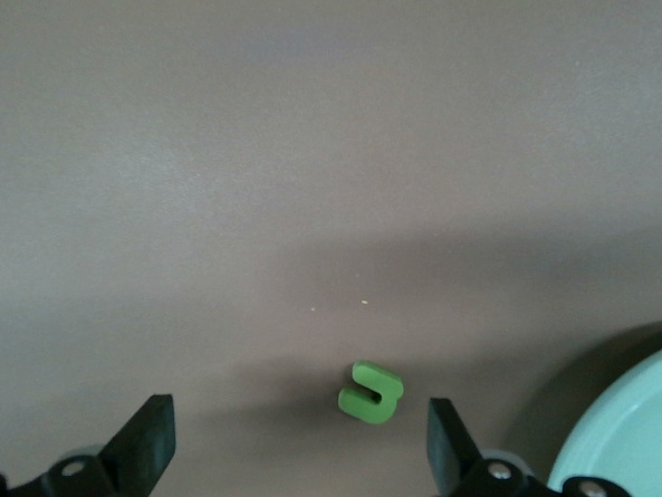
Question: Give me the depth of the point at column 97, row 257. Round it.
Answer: Around 8 inches.

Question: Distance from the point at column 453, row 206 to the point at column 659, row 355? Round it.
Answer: 4 inches

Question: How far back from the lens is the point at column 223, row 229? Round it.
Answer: The point at column 223, row 229 sits about 8 inches away.

